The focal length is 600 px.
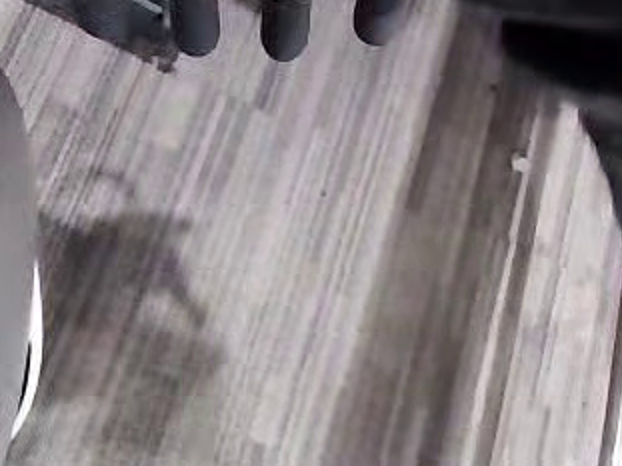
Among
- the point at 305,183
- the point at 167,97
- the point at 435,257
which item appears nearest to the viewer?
the point at 167,97

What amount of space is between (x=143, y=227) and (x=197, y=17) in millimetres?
472

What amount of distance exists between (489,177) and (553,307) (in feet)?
0.64

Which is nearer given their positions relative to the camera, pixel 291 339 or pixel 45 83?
pixel 45 83

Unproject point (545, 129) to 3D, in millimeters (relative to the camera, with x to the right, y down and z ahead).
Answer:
(325, -147, 874)

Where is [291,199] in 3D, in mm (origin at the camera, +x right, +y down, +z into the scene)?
(-22, -39, 684)

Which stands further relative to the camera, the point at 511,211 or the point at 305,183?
the point at 511,211

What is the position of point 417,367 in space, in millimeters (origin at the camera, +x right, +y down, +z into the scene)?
(124, 156, 747)

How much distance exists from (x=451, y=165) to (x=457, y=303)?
0.569ft

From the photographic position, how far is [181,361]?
0.61 meters

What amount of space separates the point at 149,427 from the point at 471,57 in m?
0.60

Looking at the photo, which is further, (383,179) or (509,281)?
(509,281)

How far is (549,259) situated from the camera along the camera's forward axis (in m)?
0.86

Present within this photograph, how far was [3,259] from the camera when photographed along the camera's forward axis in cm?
12.6

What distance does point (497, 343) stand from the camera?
807 millimetres

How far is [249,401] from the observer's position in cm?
64.5

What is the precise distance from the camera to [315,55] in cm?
71.0

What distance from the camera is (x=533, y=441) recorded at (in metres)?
0.82

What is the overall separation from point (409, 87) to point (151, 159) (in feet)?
1.14

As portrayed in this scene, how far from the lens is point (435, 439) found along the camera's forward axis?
752mm

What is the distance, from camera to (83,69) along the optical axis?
581mm

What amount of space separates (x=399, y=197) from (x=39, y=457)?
0.47 metres

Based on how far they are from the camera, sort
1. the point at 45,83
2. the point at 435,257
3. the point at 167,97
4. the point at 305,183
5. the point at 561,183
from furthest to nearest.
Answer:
the point at 561,183 > the point at 435,257 > the point at 305,183 > the point at 167,97 > the point at 45,83
